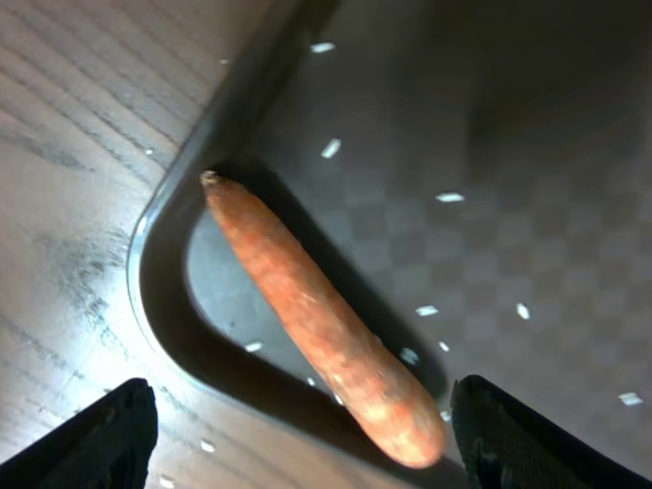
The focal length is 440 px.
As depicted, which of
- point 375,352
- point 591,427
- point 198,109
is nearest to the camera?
point 198,109

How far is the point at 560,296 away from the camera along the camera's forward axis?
0.566 ft

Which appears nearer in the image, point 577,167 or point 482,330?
point 577,167

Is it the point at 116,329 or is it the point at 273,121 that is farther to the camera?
the point at 116,329

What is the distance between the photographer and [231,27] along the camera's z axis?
0.126 metres

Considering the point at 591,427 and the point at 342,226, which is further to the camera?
the point at 591,427

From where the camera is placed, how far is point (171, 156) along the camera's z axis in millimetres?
139

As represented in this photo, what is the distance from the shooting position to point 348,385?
15.3 centimetres

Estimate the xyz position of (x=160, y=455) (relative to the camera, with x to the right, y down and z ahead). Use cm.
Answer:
(-7.2, 9.2, 18.7)

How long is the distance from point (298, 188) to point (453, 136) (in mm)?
52

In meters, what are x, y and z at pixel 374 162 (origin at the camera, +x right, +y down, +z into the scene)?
(0.015, -0.027, 0.144)

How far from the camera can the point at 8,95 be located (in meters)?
0.127

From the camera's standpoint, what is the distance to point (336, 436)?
0.578 feet

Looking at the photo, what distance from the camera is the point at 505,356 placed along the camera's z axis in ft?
0.595

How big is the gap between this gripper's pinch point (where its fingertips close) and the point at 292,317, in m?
0.051

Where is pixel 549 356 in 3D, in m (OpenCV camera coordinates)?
(0.090, 0.046, 0.184)

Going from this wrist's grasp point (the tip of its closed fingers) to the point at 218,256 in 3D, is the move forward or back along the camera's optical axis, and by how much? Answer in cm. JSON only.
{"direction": "forward", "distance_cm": 5.3}

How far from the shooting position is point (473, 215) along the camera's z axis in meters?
0.155

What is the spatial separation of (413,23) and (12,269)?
0.509 feet

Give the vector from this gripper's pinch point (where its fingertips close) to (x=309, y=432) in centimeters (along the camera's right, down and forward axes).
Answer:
(0.0, 4.0, 7.8)

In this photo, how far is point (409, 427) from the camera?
0.507 ft

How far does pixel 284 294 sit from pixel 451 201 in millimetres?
65

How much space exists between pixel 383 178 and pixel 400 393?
0.244 feet

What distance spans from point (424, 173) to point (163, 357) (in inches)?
4.35

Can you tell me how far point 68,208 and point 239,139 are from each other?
2.47 inches

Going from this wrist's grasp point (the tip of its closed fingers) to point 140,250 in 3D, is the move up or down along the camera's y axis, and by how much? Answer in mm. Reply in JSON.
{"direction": "up", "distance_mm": 32}

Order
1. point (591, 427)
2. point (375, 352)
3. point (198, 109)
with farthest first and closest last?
point (591, 427), point (375, 352), point (198, 109)
